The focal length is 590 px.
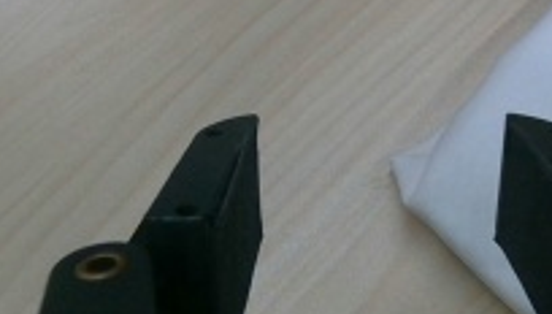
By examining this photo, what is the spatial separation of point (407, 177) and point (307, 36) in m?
0.08

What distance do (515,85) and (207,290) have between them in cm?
14.6

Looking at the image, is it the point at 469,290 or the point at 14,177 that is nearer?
the point at 469,290

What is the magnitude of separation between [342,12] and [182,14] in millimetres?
70

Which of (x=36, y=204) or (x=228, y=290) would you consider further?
(x=36, y=204)

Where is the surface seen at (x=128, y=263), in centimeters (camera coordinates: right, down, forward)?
(-1.7, 1.3, 7.3)

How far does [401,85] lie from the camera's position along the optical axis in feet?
0.75

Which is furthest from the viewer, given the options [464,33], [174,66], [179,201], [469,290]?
[174,66]

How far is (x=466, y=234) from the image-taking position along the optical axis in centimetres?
18.9

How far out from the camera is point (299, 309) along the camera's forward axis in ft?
0.68

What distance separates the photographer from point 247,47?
0.25 metres

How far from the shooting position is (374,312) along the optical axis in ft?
0.66

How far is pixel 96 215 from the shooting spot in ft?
0.77

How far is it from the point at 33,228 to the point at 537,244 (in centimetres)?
20.0

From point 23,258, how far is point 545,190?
20.4 centimetres

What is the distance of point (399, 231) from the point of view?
20.8cm

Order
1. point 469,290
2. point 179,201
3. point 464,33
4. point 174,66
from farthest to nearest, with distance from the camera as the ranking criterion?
1. point 174,66
2. point 464,33
3. point 469,290
4. point 179,201

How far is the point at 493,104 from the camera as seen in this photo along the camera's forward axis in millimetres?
189

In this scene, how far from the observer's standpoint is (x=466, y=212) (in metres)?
0.19

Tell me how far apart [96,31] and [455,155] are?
0.17 meters

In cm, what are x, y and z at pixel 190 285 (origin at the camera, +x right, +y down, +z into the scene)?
(-1.1, 1.6, 7.8)

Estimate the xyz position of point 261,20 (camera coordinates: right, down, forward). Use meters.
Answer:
(-0.006, -0.059, 0.251)
